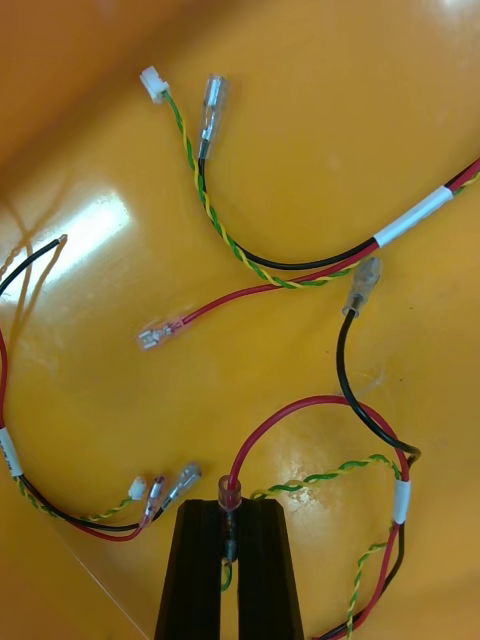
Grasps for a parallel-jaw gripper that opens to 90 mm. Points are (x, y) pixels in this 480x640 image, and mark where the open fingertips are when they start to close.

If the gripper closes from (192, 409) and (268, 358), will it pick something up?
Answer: No

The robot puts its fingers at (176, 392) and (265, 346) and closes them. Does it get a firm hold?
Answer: No

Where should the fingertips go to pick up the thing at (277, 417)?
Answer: [[209, 454], [321, 391]]

